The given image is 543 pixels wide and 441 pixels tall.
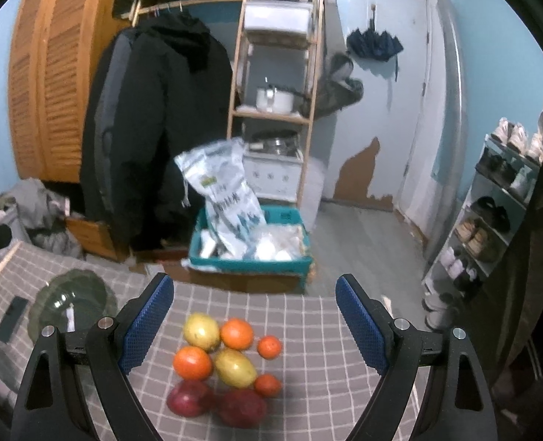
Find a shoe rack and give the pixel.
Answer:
[486,221]

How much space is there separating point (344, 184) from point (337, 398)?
5.221 feet

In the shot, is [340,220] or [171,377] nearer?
[171,377]

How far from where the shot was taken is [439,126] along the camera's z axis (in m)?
1.213

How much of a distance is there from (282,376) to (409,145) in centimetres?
180.3

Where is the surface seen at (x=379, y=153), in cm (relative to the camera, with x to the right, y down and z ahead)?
(84.1, -51.0, 155.3)

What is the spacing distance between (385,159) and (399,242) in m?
0.648

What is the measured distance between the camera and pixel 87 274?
1.235 feet

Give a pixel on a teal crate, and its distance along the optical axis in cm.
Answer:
(251,251), 66.0 cm

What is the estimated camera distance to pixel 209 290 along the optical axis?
459 mm

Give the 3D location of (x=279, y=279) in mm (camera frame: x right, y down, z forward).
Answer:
(24, 175, 657)

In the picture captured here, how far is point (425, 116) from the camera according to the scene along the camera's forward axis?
1.304 meters

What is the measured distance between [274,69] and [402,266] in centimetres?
129.3

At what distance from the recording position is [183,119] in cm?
59.6

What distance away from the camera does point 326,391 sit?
31.8 cm

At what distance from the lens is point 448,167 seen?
1107 mm

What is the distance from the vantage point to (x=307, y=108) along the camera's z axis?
32.56 inches

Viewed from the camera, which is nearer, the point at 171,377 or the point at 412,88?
the point at 171,377

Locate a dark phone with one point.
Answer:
[12, 319]

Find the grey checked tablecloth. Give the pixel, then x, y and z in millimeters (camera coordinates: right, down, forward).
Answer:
[309, 394], at (75, 310, 314)

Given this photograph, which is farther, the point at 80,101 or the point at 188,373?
the point at 80,101
